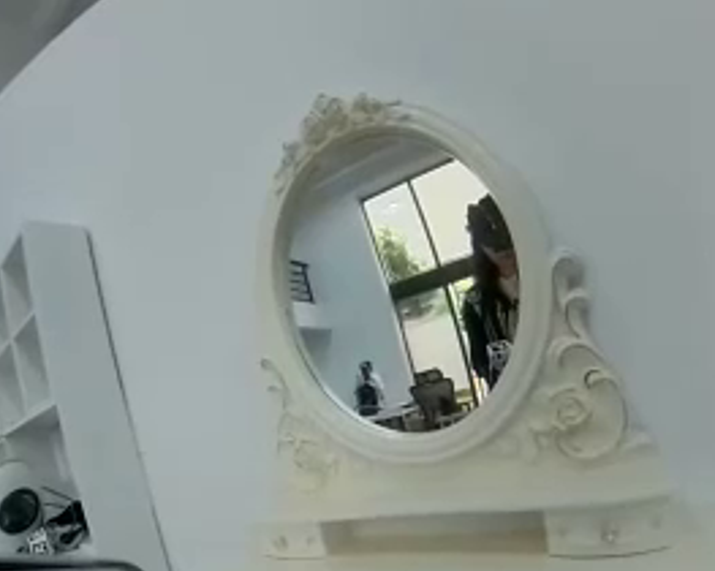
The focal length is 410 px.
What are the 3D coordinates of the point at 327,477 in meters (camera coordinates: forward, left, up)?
(0.773, 0.049, -0.382)

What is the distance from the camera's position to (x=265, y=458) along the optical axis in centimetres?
89.3

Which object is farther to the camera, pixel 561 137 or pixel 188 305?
pixel 188 305

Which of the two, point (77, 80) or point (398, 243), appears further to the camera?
point (77, 80)

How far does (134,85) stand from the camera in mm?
1243

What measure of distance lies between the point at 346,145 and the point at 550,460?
656 millimetres

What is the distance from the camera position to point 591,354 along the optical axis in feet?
1.996

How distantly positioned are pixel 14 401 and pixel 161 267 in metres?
0.917

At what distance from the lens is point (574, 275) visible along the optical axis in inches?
25.08

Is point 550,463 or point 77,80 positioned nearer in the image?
point 550,463

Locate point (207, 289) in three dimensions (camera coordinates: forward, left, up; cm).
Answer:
(101.8, 37.3, 0.2)

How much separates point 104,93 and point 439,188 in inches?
50.59

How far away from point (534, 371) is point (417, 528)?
0.320 m

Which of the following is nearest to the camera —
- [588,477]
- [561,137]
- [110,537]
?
[588,477]

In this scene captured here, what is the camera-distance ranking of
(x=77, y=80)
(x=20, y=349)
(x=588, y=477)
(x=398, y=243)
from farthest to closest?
1. (x=77, y=80)
2. (x=20, y=349)
3. (x=398, y=243)
4. (x=588, y=477)

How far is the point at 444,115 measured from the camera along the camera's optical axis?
741 mm

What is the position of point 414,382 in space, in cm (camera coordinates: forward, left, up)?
(76.3, -10.9, -17.3)

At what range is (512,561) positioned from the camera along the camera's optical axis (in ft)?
1.663

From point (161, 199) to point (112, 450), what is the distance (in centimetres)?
79.5

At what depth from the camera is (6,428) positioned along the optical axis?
1.183 metres

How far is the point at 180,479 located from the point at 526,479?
3.079ft

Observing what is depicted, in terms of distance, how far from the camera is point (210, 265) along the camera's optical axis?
1021 mm

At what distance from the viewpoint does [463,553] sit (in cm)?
56.8
